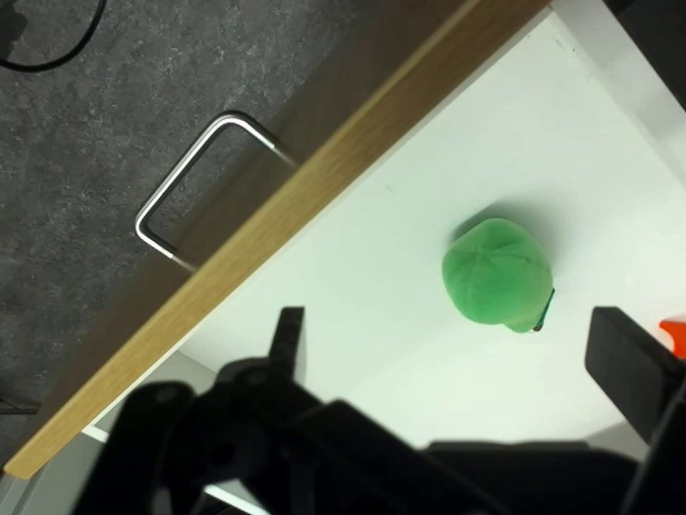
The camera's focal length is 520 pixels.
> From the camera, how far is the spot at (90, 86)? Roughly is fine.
About 42 inches.
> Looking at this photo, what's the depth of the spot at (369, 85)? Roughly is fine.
About 8 inches.
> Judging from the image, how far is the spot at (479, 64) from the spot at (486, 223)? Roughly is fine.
About 7 inches.
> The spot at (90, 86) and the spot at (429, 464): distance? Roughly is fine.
About 46 inches.
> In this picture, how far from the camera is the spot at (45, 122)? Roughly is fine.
About 44 inches.
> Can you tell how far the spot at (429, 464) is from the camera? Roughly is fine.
About 3 inches.
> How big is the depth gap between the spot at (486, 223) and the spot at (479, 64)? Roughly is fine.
About 6 inches.
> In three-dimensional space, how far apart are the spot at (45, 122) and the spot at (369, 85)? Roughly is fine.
About 45 inches.
